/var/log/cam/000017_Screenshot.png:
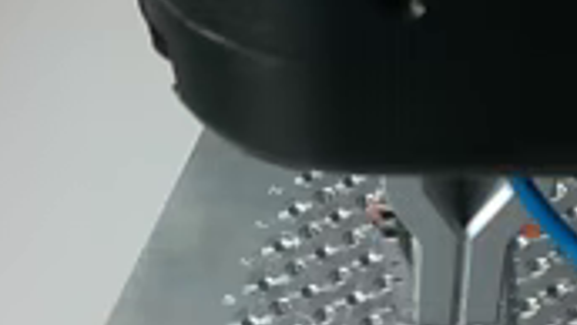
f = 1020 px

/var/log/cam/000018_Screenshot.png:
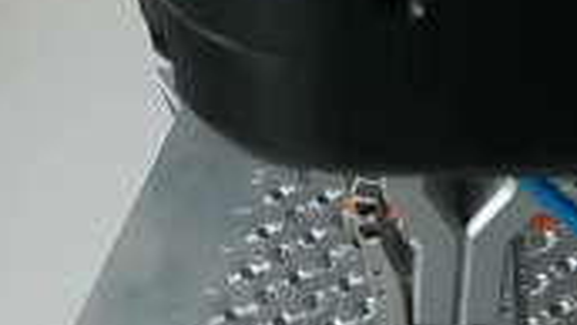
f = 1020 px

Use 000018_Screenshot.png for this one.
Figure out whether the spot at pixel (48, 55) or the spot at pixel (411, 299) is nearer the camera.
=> the spot at pixel (411, 299)
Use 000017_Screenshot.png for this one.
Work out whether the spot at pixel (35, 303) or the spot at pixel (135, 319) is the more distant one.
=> the spot at pixel (35, 303)
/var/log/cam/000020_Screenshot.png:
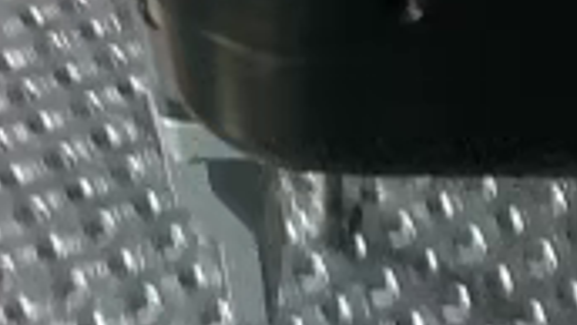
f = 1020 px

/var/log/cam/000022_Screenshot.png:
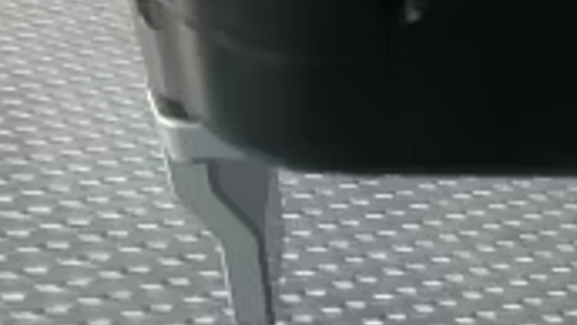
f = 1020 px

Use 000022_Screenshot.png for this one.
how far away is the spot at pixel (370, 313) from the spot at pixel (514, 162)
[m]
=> 0.39 meters
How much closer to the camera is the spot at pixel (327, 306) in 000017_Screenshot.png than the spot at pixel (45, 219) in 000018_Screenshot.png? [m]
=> 1.04 meters
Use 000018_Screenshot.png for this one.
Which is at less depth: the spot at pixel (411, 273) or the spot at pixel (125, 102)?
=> the spot at pixel (411, 273)
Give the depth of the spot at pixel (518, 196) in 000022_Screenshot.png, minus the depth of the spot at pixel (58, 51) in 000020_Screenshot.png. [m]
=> 0.23 meters
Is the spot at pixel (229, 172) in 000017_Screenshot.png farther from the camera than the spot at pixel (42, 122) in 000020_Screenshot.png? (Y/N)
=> Y
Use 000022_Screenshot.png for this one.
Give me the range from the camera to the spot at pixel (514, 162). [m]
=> 0.09 meters
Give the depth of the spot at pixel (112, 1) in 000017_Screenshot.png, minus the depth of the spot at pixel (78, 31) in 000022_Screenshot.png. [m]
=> 1.06 meters
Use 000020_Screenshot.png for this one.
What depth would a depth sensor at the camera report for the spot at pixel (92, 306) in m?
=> 0.27 meters
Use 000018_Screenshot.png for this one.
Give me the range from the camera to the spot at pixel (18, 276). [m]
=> 1.40 meters
